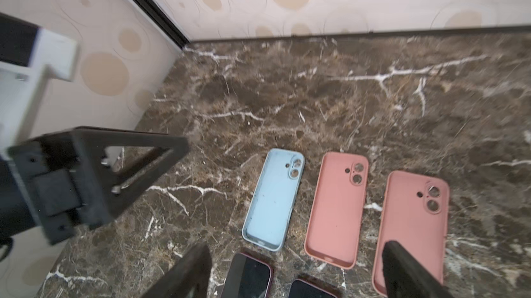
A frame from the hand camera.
How distant is the pink phone case at [412, 225] from the gripper fingertips, in inches? -> roughly 10.0 inches
